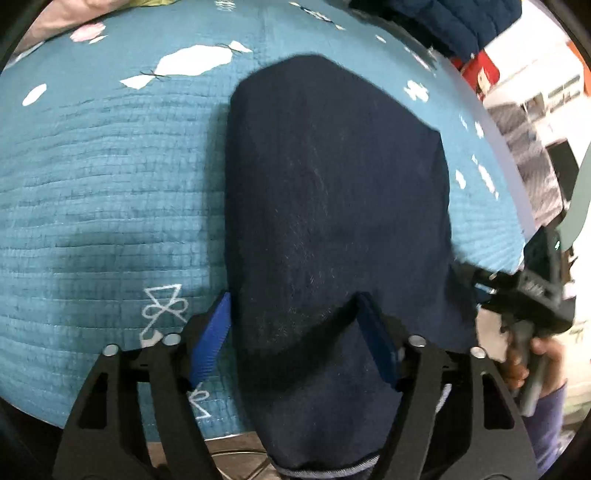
[request] I want to know how far the point at 232,244 is from the camera. (in inches) A rough figure will do.
[reply] 5
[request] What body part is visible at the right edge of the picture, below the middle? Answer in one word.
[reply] Hand
[request] I wonder if the folded navy garment @ 332,206 is further away from the camera than the point at 416,353. (Y/N)
[reply] Y
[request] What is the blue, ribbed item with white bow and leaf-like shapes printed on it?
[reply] It is a bedspread.
[request] What's the camera's distance to the teal bedspread @ 111,177, in inches? A rough figure will do.
[reply] 5
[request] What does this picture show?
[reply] A gripper's jaws reach toward a folded dark navy cloth lying on a blue patterned bedspread, with a hand holding another black device at the right.
[request] I need to know which is nearer the camera, the point at 304,229 or the point at 389,278.
[reply] point at 304,229
